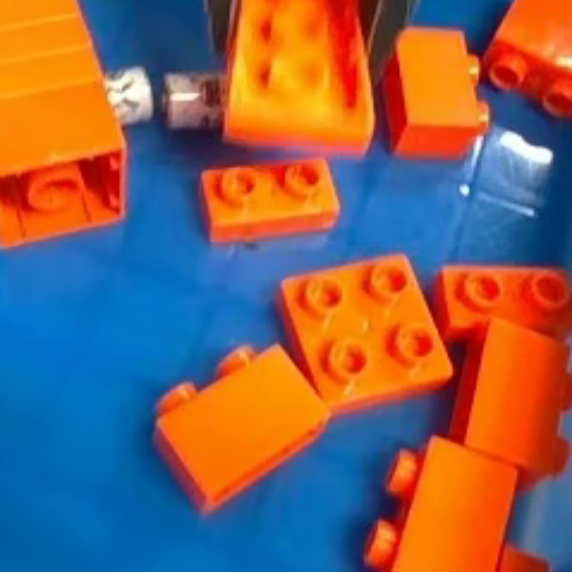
Pushing the big long orange block near (41, 123) over toward the long orange plastic block near (360, 324): right or left, camera view?
=> Right
If rows were numbered upward starting from the bottom edge, which of the long orange plastic block near (360, 324) or the studded orange brick near (434, 108) would be in a higher-numbered row?
=> The studded orange brick
With y measured upward from the image's bottom edge, which of the long orange plastic block near (360, 324) or the studded orange brick near (434, 108) comes first when sorting by y descending?
=> The studded orange brick
If a pointer landed on the big long orange block near (41, 123) when it was meant for the long orange plastic block near (360, 324), which direction would correct it, left or right?
=> Right
Suppose the studded orange brick near (434, 108) moved straight down the image without any sideways drift. Would it end up in the left half of the frame?
=> No
